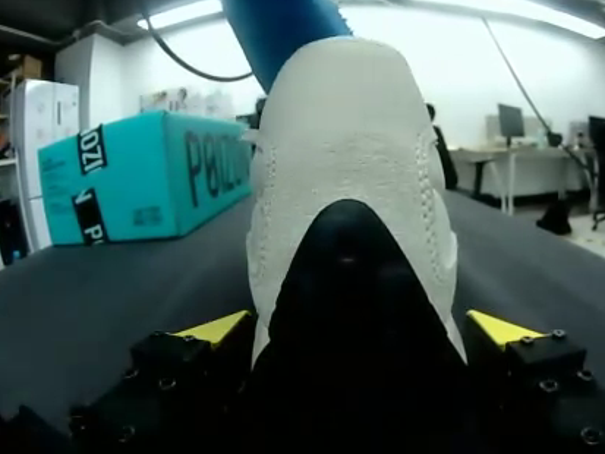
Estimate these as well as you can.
<question>From the camera, how far is the surface at (208, 151)?</question>
<answer>Its depth is about 1.5 ft.</answer>
<question>For this photo, is the sneaker near (352, 144) or the surface at (428, 75) closer to the camera?</question>
<answer>Should be the sneaker near (352, 144).</answer>
<question>How far are the sneaker near (352, 144) and the surface at (563, 201) from each other?</question>
<answer>10.3 ft or so.</answer>
